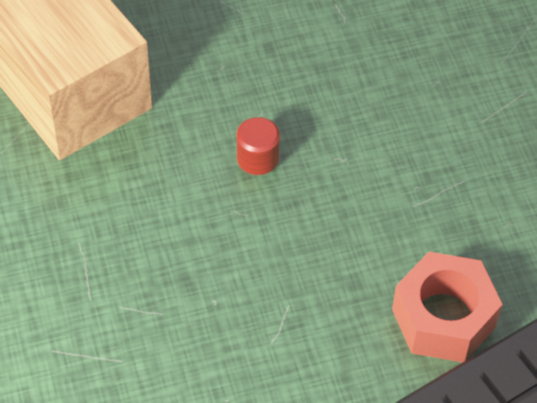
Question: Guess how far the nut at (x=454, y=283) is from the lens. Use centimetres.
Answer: Roughly 67.7cm

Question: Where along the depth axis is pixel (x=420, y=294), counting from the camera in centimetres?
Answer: Roughly 67.5cm

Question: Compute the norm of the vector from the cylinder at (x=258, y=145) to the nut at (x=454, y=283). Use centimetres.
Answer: Roughly 10.6cm

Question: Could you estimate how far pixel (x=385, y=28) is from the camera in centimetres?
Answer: Roughly 76.6cm

